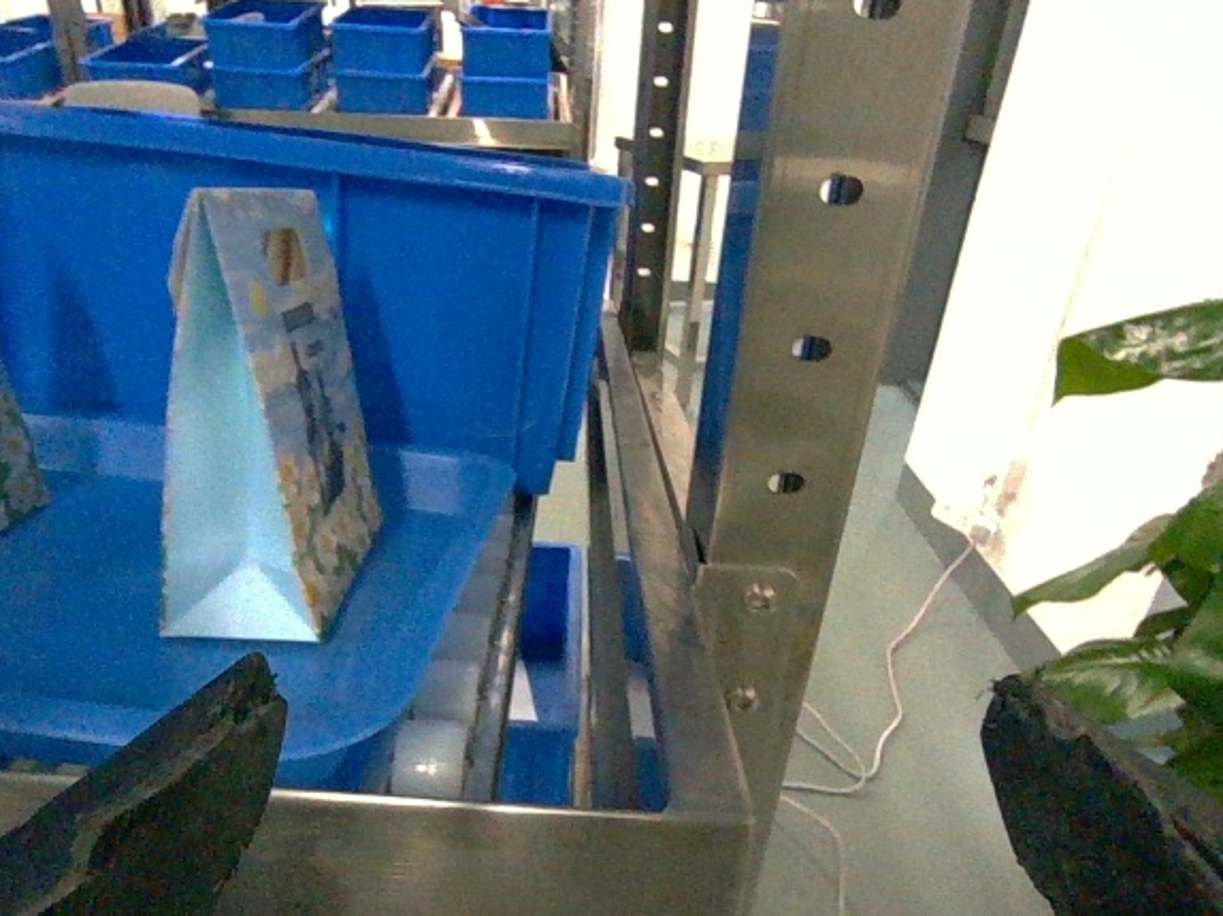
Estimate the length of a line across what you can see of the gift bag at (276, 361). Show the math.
True size ≈ 16.9 cm
Opposite edges: (267, 640), (282, 190)
Apparent size = sqrt((282 - 267)^2 + (640 - 190)^2) = 450 px
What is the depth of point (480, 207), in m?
0.411
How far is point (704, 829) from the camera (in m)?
0.198
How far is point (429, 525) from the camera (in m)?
0.421
